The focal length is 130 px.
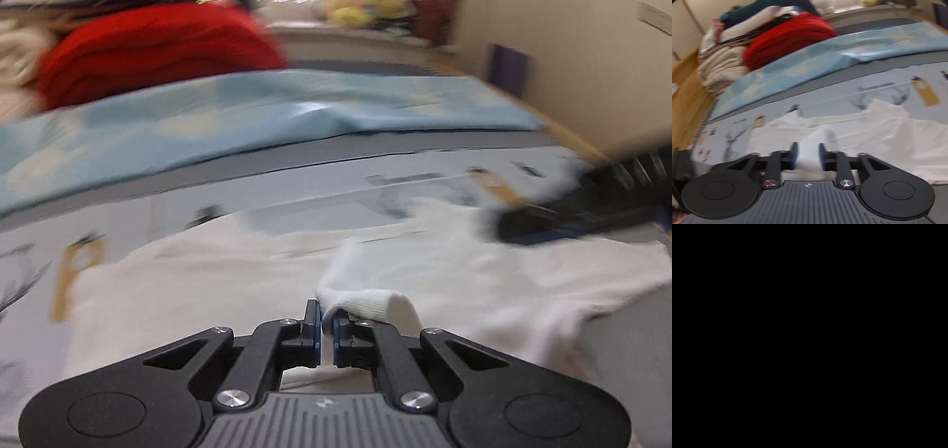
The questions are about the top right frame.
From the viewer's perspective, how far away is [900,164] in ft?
0.659

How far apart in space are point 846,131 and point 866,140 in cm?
5.9

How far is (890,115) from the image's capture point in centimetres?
28.0

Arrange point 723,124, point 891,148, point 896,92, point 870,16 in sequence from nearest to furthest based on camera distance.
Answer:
point 891,148
point 896,92
point 723,124
point 870,16

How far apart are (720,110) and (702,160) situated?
0.400 m

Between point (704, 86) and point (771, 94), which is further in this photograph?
point (704, 86)

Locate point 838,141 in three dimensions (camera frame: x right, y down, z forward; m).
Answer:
(0.074, 0.062, 0.306)

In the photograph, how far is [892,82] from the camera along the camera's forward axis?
13.42 inches

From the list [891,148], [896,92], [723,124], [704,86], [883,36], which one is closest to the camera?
[891,148]

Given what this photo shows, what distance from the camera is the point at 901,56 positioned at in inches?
15.39

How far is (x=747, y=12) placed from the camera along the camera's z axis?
0.635 meters

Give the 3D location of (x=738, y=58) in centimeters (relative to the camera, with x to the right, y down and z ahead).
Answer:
(-48.4, -40.1, 74.4)

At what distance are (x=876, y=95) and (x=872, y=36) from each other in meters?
0.416

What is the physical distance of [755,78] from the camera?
726mm

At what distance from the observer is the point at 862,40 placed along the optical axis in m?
0.521

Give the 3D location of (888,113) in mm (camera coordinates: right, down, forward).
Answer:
(206, -5, 287)

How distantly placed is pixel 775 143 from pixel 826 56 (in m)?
0.438

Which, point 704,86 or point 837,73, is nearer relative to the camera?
point 837,73

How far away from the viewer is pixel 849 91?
39.8cm

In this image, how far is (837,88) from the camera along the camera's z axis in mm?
431

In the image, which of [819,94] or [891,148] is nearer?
[891,148]

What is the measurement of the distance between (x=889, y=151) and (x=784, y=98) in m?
0.429

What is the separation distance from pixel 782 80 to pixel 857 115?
41.1 centimetres
